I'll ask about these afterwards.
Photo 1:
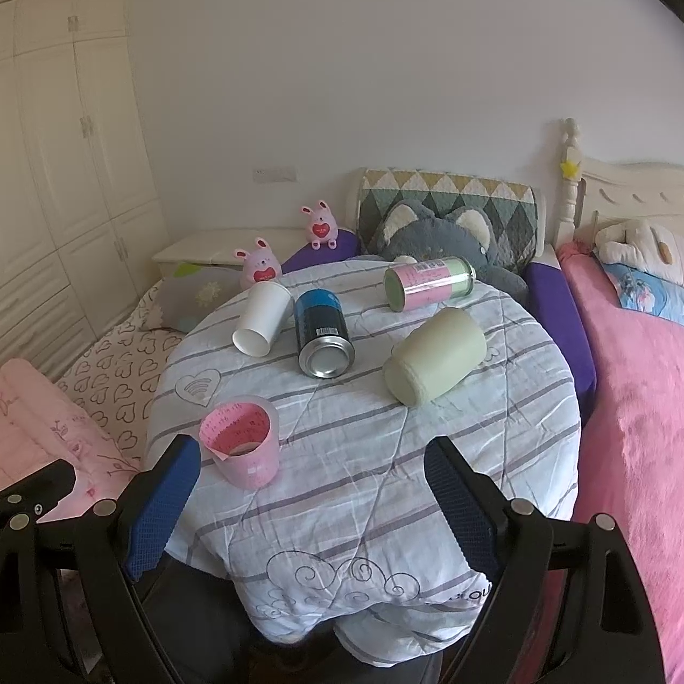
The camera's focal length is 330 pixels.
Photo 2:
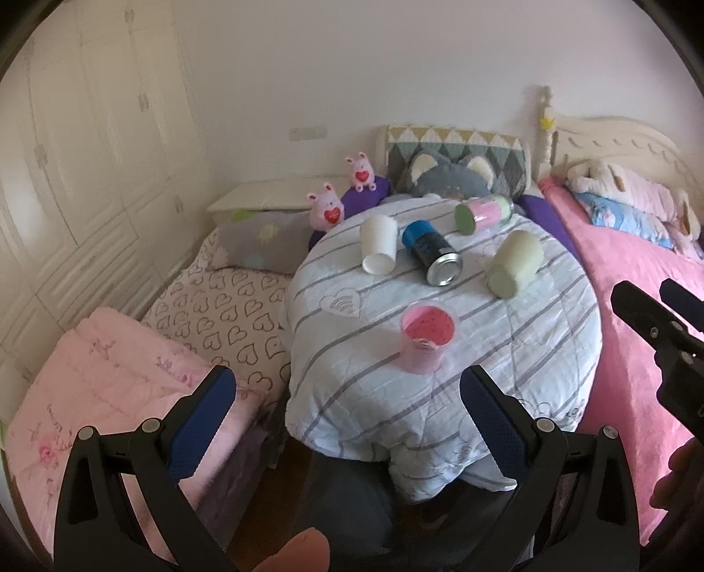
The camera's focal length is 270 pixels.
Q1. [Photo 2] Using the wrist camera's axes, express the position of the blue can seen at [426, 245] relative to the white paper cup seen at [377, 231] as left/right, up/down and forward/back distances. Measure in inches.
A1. right 2.9; down 1.1; back 1.4

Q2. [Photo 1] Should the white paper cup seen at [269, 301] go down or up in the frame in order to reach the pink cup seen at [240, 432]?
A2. down

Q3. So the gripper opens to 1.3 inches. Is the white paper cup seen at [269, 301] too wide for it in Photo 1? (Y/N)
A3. Y.

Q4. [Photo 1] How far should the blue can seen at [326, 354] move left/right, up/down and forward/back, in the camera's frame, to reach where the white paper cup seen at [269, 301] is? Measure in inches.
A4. left 2.8; up 2.8; forward 2.6

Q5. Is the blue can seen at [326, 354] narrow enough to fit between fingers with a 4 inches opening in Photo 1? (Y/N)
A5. Y.

